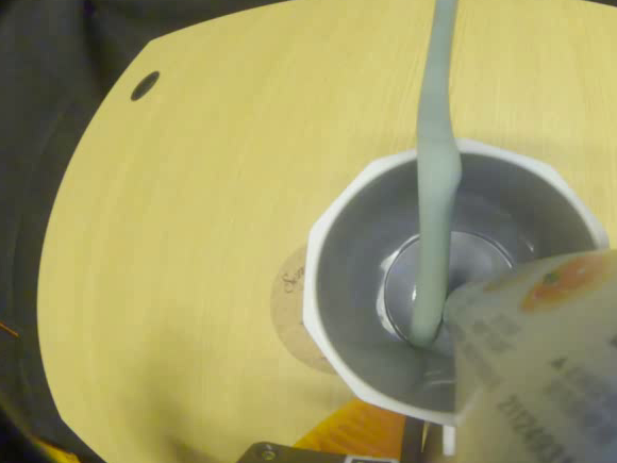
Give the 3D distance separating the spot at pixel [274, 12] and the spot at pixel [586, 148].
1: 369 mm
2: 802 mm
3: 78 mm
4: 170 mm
1

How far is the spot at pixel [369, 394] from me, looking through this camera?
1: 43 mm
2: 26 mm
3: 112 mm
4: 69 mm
4

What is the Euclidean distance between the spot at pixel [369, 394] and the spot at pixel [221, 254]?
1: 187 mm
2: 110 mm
1

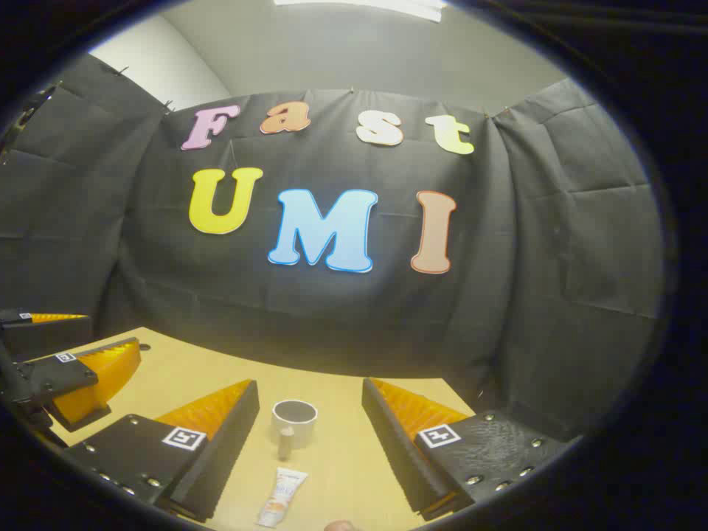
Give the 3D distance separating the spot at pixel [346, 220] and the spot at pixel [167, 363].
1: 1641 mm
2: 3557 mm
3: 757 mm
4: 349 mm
3

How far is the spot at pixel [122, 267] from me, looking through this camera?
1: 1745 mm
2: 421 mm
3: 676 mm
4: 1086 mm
3

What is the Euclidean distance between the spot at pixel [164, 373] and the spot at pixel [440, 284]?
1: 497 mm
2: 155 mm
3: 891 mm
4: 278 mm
3

